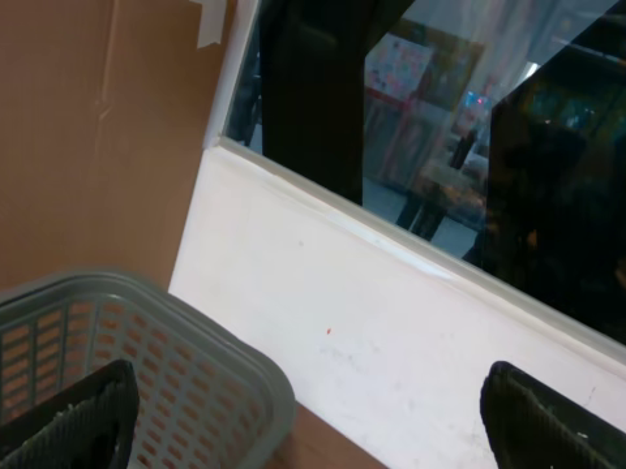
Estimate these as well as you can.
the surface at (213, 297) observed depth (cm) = 83.5
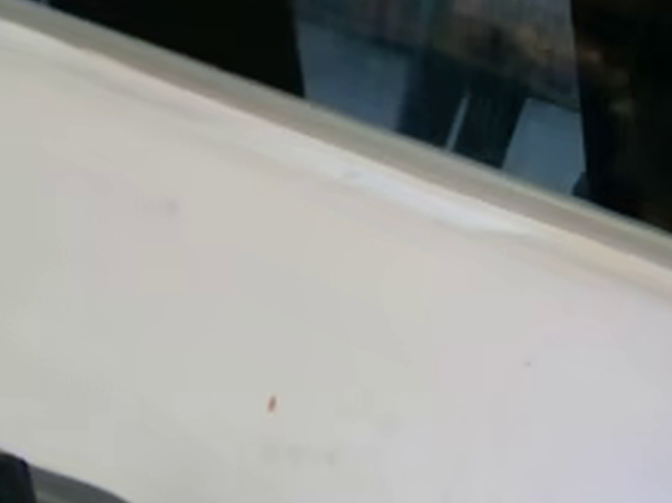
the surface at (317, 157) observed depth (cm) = 66.8
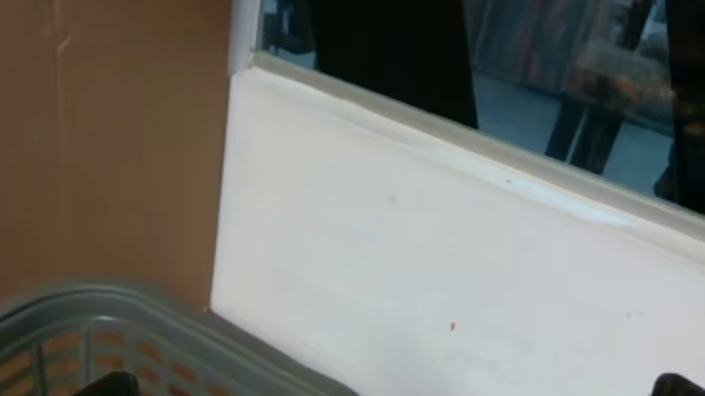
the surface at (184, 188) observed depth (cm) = 75.5
